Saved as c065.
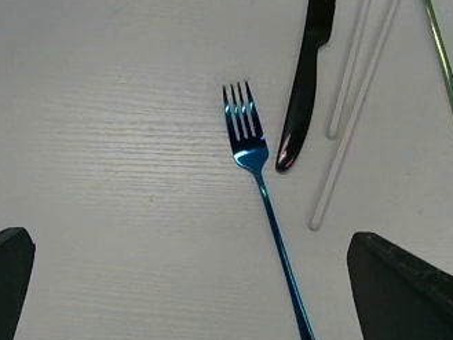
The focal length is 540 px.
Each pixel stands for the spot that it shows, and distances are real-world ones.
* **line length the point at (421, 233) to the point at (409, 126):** 2.9 inches
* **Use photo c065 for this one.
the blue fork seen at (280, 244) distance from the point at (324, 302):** 1.8 inches
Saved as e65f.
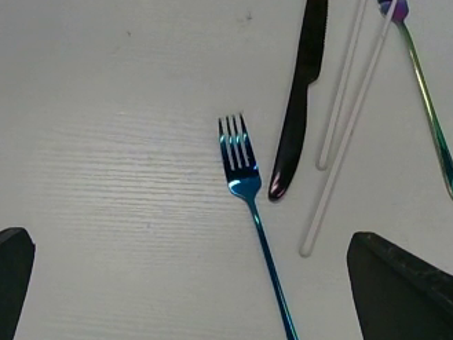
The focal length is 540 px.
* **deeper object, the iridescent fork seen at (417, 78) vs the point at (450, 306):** The iridescent fork seen at (417, 78)
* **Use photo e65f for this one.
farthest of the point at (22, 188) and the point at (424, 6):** The point at (424, 6)
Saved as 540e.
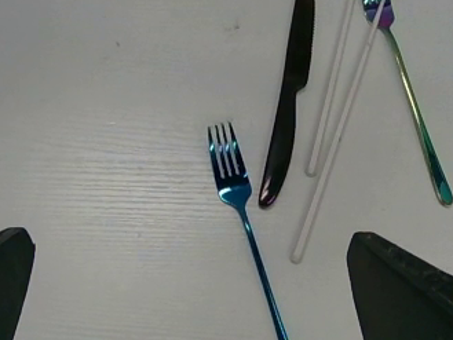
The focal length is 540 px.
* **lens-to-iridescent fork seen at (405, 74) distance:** 16.7 inches
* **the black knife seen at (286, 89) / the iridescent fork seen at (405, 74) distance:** 3.7 inches
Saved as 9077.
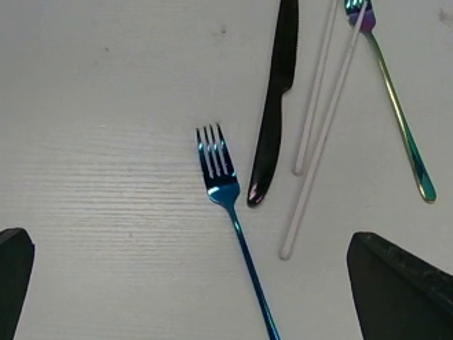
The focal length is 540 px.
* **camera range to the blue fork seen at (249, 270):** 14.7 inches
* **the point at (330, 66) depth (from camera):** 17.2 inches
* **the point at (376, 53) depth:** 17.4 inches
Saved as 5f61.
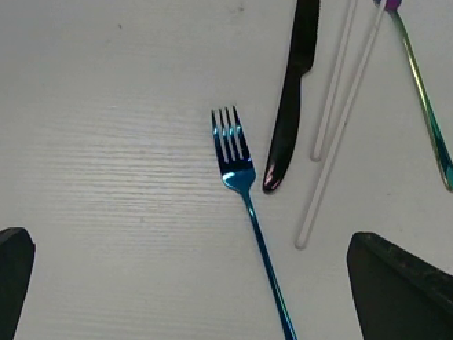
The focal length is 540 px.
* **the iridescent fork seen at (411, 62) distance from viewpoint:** 16.3 inches
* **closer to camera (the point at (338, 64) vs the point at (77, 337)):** The point at (77, 337)
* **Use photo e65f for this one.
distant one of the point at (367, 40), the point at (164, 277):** The point at (367, 40)
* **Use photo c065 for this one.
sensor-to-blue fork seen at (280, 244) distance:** 13.8 inches
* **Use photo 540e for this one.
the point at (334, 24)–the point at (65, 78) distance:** 8.5 inches
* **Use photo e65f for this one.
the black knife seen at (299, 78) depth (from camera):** 16.1 inches
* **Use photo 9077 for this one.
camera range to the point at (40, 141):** 15.5 inches
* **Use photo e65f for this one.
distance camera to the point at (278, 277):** 14.3 inches
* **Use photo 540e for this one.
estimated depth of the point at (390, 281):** 4.7 inches
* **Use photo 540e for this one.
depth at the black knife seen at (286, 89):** 16.2 inches
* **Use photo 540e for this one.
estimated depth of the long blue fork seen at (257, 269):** 14.4 inches
